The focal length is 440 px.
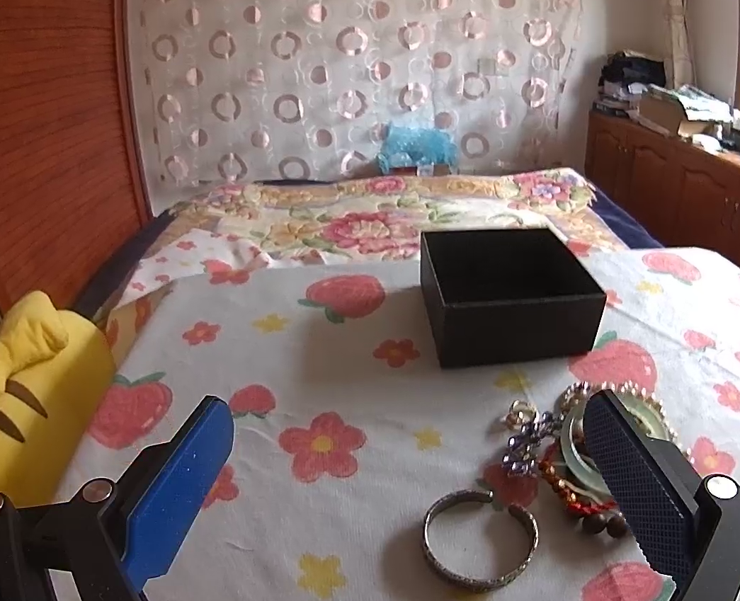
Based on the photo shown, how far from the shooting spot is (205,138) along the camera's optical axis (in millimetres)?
2041

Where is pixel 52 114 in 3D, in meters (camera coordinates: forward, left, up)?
(0.741, 0.748, 0.408)

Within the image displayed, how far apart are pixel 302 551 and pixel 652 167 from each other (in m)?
2.030

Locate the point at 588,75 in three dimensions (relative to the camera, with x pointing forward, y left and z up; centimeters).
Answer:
(191.0, -116.7, 121.5)

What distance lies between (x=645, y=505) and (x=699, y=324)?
371mm

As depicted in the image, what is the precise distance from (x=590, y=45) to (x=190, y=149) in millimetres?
2220

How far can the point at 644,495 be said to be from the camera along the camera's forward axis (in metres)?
0.070

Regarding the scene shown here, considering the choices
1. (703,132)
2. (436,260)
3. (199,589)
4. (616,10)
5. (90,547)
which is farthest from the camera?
(616,10)

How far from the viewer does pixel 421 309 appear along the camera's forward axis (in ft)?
1.284

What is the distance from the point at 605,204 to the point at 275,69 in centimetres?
161.7

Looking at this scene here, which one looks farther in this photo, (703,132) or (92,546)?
(703,132)

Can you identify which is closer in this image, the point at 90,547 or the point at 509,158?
the point at 90,547

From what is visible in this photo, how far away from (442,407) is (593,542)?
138 millimetres

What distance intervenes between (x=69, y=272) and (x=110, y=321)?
1.287 ft

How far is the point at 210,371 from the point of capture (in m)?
0.331

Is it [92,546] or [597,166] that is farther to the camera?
[597,166]

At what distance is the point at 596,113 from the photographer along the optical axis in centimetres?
196.7

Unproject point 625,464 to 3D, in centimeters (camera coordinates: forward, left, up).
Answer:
(8.0, -5.6, -3.8)

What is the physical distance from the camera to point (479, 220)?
1.251m

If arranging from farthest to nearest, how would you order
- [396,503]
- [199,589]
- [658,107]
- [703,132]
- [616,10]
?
[616,10], [658,107], [703,132], [396,503], [199,589]

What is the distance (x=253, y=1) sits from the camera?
1.689 meters

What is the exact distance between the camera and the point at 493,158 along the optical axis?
214.9 centimetres

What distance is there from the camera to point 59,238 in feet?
2.683
